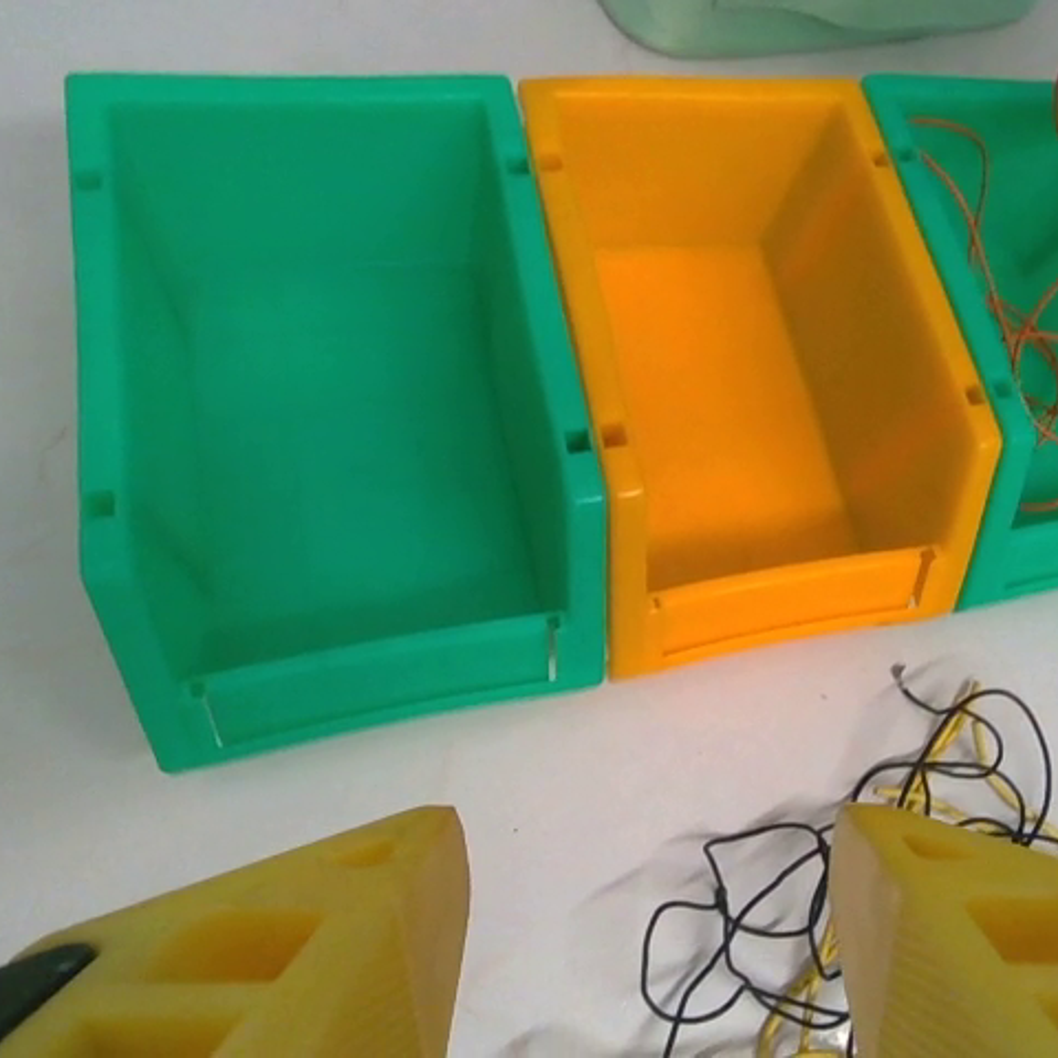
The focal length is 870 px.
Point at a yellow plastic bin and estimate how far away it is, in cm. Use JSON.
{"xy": [796, 435], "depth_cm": 33.0}
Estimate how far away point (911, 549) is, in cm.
27.5
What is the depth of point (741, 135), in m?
0.293
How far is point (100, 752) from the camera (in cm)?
24.5
